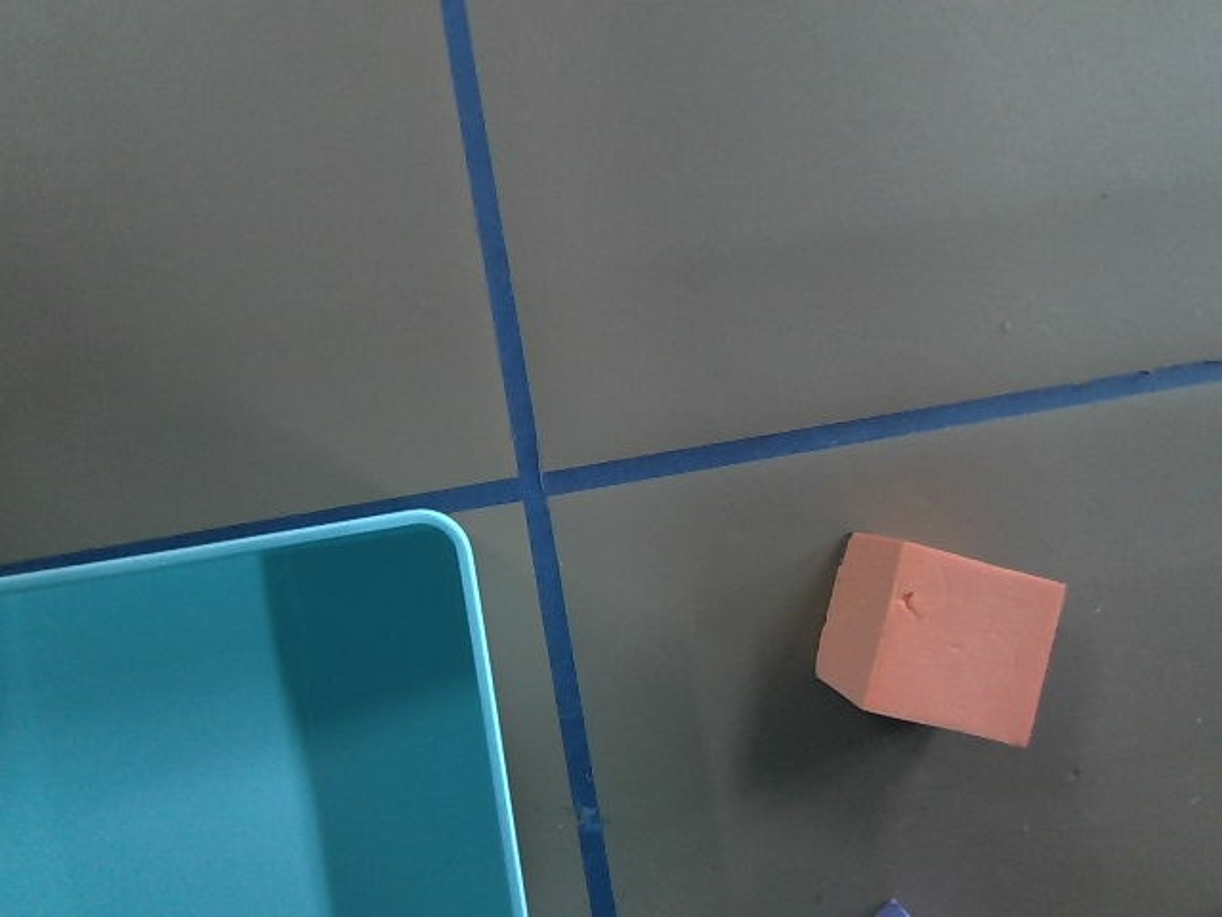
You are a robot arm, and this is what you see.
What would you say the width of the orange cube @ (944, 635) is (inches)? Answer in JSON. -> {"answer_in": 3.2}
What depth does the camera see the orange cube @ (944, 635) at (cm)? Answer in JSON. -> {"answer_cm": 31.2}
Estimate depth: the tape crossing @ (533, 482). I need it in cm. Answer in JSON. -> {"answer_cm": 35.8}
